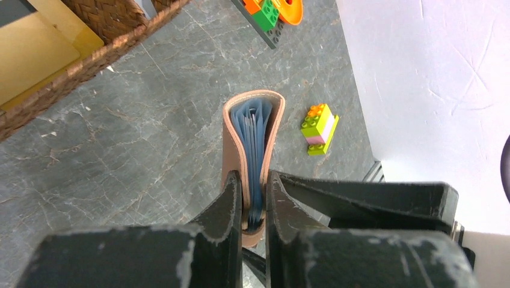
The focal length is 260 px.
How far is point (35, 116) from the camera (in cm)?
18.3
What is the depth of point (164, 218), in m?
0.251
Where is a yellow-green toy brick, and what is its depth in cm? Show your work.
Position in the image: (314, 123)
Edge pixels: (306, 116), (325, 125)
Apparent size = √((325 − 306)² + (125 − 116)²) = 21 px
Actual size ≈ 3.7 cm
Depth = focal length × actual size ÷ apparent size = 260 × 3.7 ÷ 21 = 45.8 cm
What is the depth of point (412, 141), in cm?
66.9
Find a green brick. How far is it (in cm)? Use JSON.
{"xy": [266, 16], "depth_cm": 36.3}
